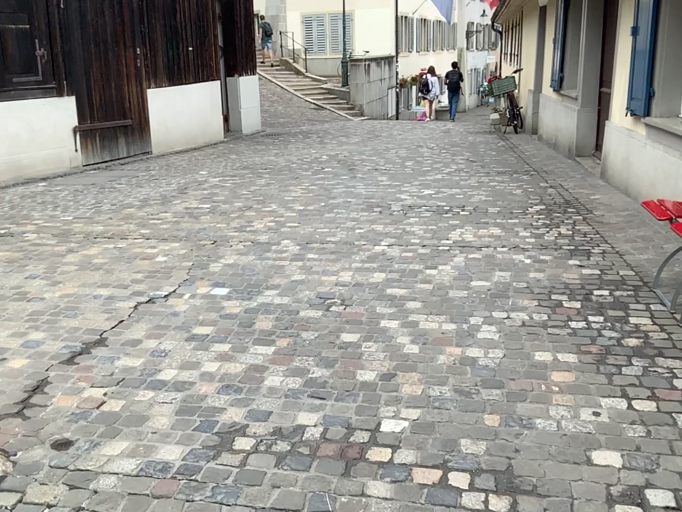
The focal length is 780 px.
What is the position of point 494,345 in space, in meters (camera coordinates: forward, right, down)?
(3.41, 0.67, 0.39)

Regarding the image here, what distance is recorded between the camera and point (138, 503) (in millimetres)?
2270

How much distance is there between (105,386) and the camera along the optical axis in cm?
307

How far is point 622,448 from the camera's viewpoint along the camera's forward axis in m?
2.54

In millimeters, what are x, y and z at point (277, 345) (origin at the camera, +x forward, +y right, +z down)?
(3476, -283, 403)

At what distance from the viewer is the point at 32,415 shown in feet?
9.27

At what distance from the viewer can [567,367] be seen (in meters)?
3.16

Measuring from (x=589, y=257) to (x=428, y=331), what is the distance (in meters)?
1.63

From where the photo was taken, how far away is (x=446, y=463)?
2.47 meters

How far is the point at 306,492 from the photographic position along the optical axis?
2.32 m

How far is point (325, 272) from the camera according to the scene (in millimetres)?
4592

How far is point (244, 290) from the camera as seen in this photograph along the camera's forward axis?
4.28 meters

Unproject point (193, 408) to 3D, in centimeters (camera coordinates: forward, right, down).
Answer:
(288, -55, 57)

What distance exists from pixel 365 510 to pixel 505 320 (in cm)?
171
